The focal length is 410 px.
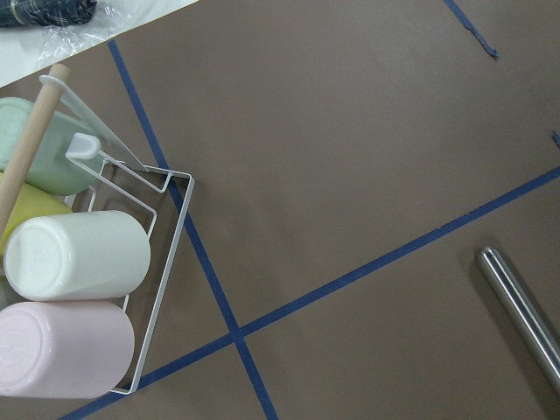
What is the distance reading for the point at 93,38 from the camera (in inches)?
24.00

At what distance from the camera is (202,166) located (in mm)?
454

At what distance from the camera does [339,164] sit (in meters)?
0.444

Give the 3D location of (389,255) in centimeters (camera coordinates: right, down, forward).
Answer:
(11.1, 4.4, 41.4)

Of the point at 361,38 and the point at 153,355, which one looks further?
the point at 361,38

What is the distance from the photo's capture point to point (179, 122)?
0.471 meters

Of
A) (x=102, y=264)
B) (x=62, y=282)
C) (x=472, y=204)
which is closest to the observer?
(x=62, y=282)

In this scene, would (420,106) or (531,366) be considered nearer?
(531,366)

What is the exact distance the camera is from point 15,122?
295 mm

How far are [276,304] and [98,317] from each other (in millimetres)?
170

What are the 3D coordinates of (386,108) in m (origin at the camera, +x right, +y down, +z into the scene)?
(0.119, -0.118, 0.460)

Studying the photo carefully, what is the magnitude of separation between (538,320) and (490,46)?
309 millimetres

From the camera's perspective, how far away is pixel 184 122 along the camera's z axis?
47.1 centimetres

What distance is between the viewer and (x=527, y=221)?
41.4 cm

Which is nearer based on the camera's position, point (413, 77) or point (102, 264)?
point (102, 264)

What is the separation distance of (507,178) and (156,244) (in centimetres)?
37.7

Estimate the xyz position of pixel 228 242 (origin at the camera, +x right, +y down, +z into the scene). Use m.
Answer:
(-0.054, 0.032, 0.427)

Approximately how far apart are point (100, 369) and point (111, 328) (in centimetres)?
2.9

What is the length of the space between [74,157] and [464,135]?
1.258ft

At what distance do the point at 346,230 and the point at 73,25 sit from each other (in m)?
0.524

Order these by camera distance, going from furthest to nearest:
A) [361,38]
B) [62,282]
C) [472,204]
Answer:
1. [361,38]
2. [472,204]
3. [62,282]

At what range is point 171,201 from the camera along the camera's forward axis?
1.455ft

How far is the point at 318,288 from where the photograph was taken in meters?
0.409
